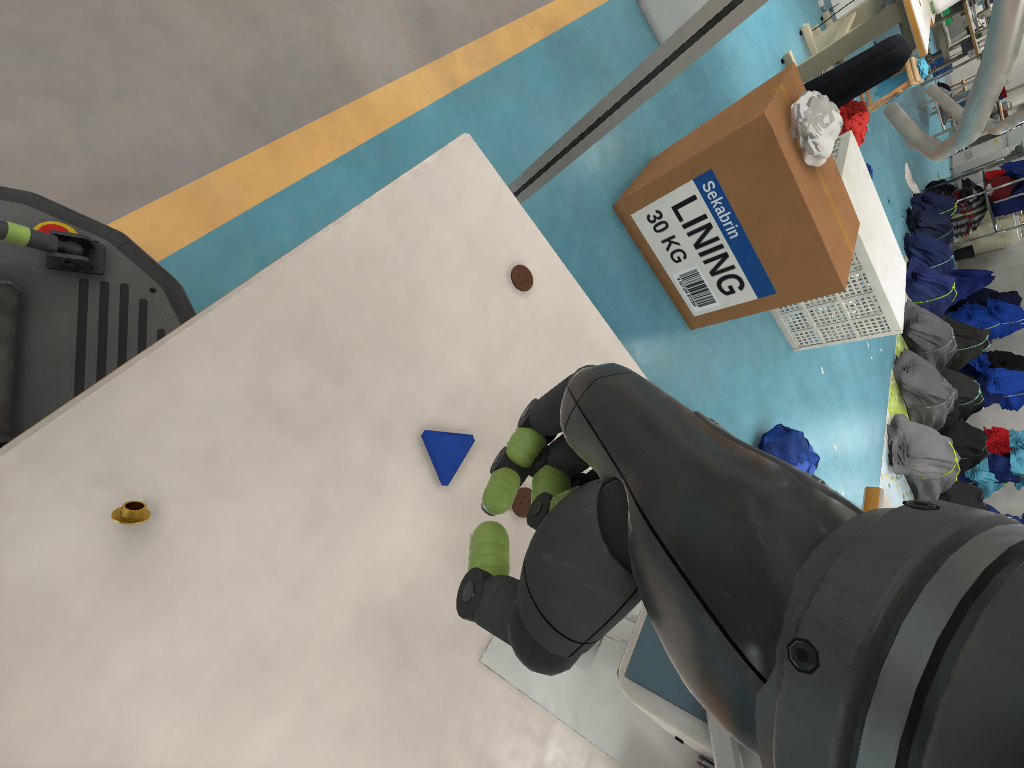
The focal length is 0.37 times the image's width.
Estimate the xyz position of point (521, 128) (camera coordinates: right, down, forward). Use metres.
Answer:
(0.036, -0.955, 1.515)

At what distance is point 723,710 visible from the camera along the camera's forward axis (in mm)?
66

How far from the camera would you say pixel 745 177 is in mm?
1423

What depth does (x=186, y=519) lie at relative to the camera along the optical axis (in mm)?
244

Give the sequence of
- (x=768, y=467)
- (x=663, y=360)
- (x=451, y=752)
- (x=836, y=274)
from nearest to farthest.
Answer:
(x=768, y=467)
(x=451, y=752)
(x=836, y=274)
(x=663, y=360)

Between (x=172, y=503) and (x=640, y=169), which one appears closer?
(x=172, y=503)

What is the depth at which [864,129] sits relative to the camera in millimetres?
3805

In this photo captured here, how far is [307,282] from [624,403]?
275 millimetres

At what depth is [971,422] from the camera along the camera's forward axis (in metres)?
5.771

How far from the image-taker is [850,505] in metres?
0.076

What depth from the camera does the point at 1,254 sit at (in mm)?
557

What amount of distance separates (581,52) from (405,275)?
6.661 ft

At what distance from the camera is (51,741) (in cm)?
20.3

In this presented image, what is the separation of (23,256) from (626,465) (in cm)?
87.8

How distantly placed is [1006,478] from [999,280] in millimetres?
4904

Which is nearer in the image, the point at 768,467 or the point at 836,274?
the point at 768,467

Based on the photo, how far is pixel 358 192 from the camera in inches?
44.09

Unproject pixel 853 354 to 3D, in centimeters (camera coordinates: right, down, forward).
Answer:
(289.8, -25.0, 344.0)

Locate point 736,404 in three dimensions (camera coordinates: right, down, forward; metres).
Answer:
(1.206, 0.110, 2.178)

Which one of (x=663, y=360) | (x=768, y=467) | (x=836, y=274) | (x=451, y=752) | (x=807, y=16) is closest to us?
(x=768, y=467)

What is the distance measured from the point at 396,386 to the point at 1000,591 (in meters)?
0.321

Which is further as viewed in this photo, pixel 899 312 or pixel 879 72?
pixel 879 72

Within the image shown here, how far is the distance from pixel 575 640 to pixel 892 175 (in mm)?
7795
